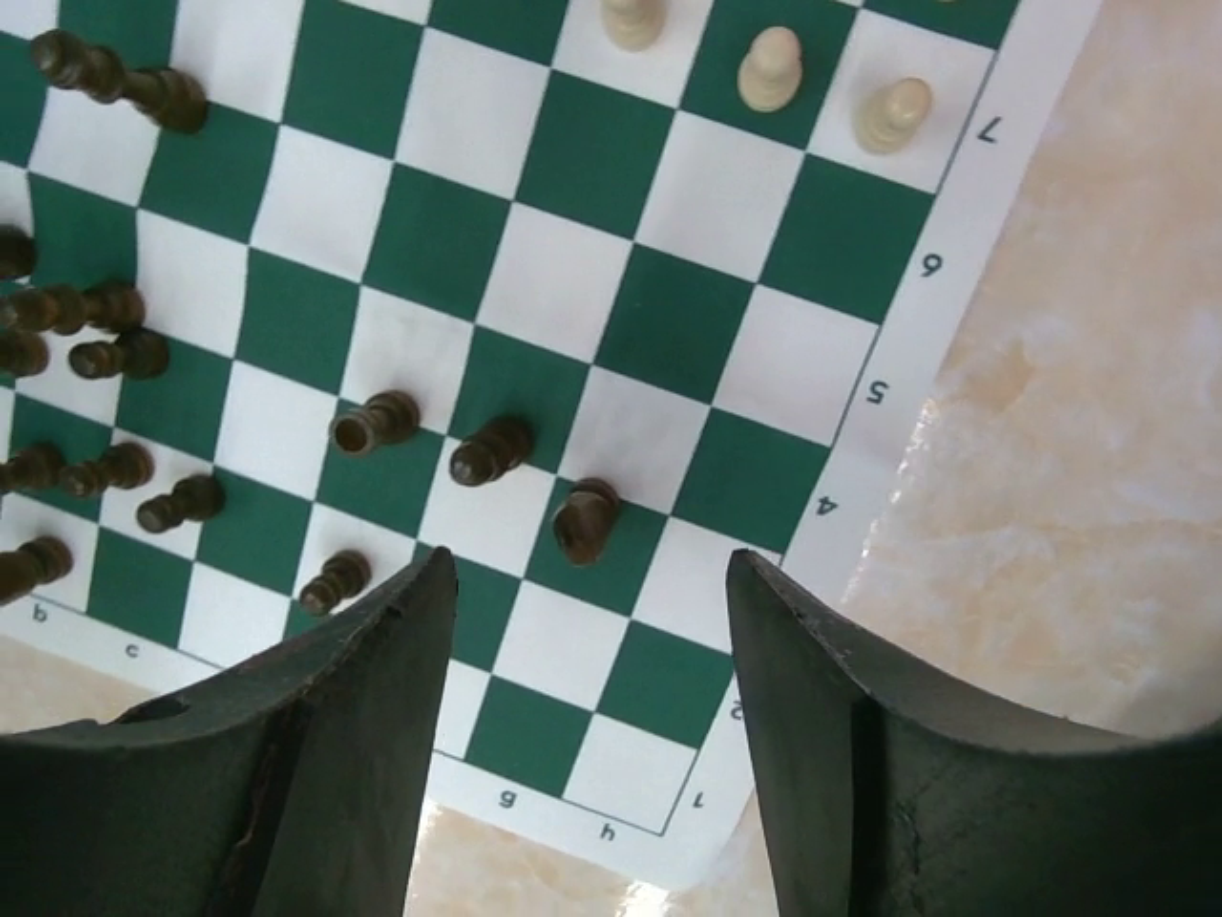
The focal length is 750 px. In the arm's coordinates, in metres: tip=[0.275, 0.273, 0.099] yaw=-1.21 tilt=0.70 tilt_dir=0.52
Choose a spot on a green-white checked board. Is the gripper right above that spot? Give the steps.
Green-white checked board: at (464, 205)
Where the gripper would land: (632, 482)
Error right in the image ≈ -0.050 m
Error up in the image ≈ 0.082 m
Image right, in the arm's axes = (cos(yaw), sin(yaw)) = (cos(-1.21), sin(-1.21)) = (0.353, -0.936)
Image up, in the arm's axes = (-sin(yaw), cos(yaw)) = (0.936, 0.353)
Move = error right × image right + error up × image up = -0.050 × (0.353, -0.936) + 0.082 × (0.936, 0.353) = (0.059, 0.076) m
New position = tip + move = (0.275, 0.273) + (0.059, 0.076) = (0.334, 0.349) m
Length of the move = √(0.059² + 0.076²) = 0.096 m
Lined up (within 0.02 m)? 0.096 ≥ 0.02, so no
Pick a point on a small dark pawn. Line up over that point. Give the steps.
Small dark pawn: at (346, 574)
Where the gripper would land: (632, 482)
Error right in the image ≈ -0.092 m
Error up in the image ≈ -0.032 m
Image right, in the arm's axes = (cos(yaw), sin(yaw)) = (cos(-1.21), sin(-1.21)) = (0.353, -0.936)
Image up, in the arm's axes = (-sin(yaw), cos(yaw)) = (0.936, 0.353)
Move = error right × image right + error up × image up = -0.092 × (0.353, -0.936) + (-0.032) × (0.936, 0.353) = (-0.062, 0.075) m
New position = tip + move = (0.275, 0.273) + (-0.062, 0.075) = (0.213, 0.348) m
Length of the move = √((-0.062)² + 0.075²) = 0.097 m
Lined up before moving (within 0.02 m)? 0.097 ≥ 0.02, so no
